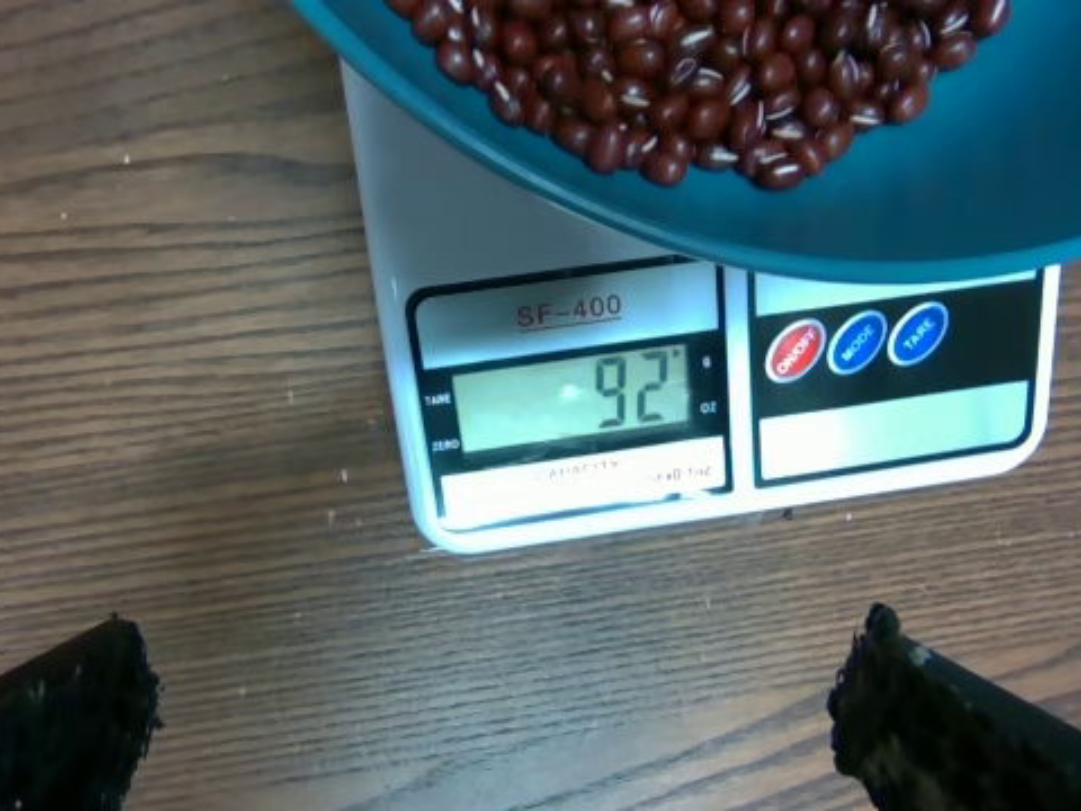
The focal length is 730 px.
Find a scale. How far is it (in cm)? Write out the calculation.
Position in the image: (640, 386)
Opposite edges: (376, 302), (992, 474)
Apparent size = sqrt((992 - 376)^2 + (474 - 302)^2) = 640 px
True size ≈ 15.1 cm
Distance = focal length * true size / apparent size = 730 * 15.1 / 640 = 17.2 cm
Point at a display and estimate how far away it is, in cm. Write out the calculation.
Position in the image: (595, 395)
Opposite edges: (458, 412), (688, 383)
Apparent size = sqrt((688 - 458)^2 + (412 - 383)^2) = 232 px
True size ≈ 5.2 cm
Distance = focal length * true size / apparent size = 730 * 5.2 / 232 = 16.4 cm
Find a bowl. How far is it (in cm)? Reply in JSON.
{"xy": [1061, 158], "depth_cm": 10.1}
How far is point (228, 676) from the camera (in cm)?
18.4
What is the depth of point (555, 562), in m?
0.186
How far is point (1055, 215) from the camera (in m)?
0.086
